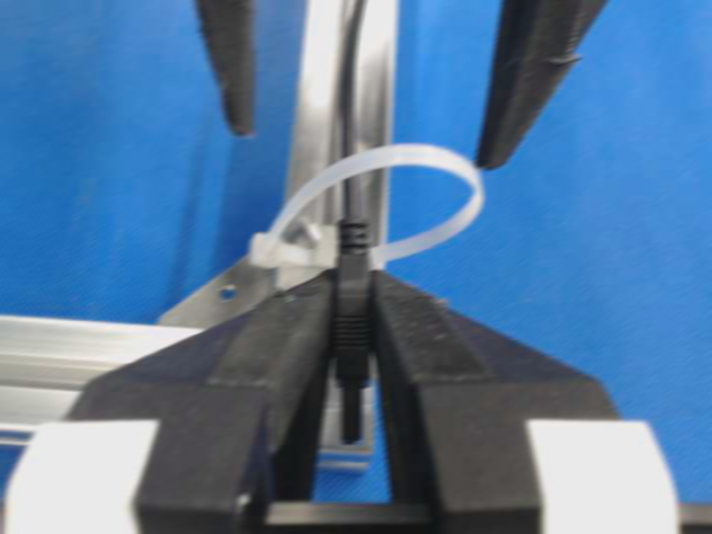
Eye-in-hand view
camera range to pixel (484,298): 218 mm
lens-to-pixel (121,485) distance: 62 mm
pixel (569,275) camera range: 223 mm
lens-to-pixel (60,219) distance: 224 mm
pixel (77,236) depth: 222 mm
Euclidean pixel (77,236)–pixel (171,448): 172 mm
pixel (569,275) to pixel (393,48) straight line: 93 mm
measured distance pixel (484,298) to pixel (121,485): 169 mm
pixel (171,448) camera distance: 66 mm
